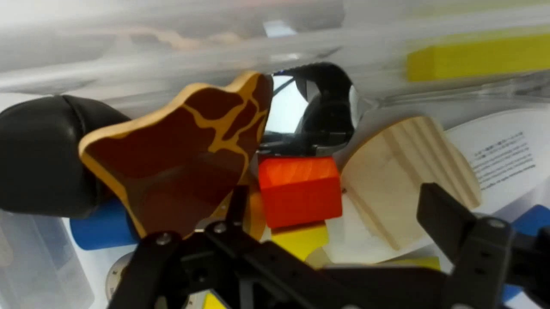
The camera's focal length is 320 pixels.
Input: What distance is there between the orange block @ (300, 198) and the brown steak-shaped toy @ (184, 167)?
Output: about 2.4 inches
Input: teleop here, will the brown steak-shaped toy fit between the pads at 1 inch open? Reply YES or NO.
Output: NO
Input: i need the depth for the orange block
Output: about 6.5 inches
